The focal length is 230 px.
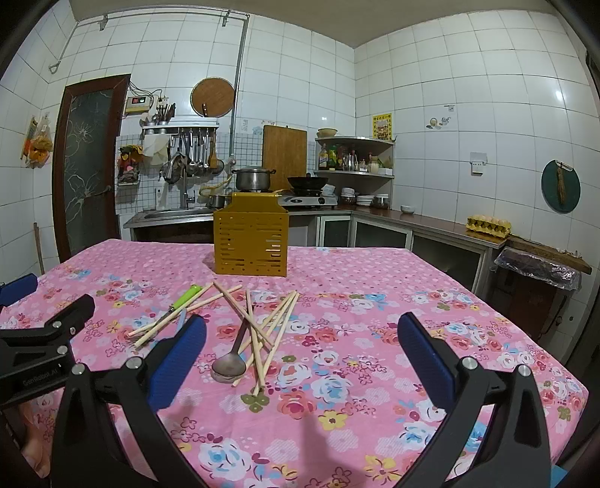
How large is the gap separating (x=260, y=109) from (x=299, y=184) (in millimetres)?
772

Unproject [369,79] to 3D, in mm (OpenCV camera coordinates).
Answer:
(738, -1802, 1929)

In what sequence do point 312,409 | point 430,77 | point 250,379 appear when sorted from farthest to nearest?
1. point 430,77
2. point 250,379
3. point 312,409

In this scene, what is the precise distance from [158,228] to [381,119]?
2.13 m

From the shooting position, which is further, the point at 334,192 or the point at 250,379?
the point at 334,192

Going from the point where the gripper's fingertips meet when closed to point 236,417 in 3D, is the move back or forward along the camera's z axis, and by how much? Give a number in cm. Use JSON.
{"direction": "forward", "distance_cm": 2.7}

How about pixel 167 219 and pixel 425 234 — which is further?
pixel 425 234

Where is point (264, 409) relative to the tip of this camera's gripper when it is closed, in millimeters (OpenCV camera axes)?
(-34, 110, 40)

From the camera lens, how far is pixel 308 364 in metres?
0.23

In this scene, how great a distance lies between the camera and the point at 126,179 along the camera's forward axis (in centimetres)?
117.7

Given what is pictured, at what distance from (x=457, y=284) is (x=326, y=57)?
252.7 cm

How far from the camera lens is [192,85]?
4.387 feet

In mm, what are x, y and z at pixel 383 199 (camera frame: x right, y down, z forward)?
(739, -419, 1956)

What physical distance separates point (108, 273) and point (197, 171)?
128.3 cm

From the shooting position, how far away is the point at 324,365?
0.768 feet

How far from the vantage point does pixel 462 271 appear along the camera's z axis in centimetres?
104.6

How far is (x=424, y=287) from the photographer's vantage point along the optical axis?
0.43 metres

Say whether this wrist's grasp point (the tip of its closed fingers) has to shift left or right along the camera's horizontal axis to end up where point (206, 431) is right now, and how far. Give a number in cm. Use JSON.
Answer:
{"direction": "left", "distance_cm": 8.0}

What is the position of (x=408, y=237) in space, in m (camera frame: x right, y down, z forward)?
(0.645, -0.058, 1.287)

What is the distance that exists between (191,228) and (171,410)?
120.3 cm

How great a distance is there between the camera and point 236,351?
0.798 feet

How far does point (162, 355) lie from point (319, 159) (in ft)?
7.20

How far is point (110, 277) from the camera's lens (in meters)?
0.36

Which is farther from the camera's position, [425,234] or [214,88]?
[214,88]

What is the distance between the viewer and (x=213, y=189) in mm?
1621

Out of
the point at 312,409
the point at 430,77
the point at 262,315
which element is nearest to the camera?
the point at 312,409

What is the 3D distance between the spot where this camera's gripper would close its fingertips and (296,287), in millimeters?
298
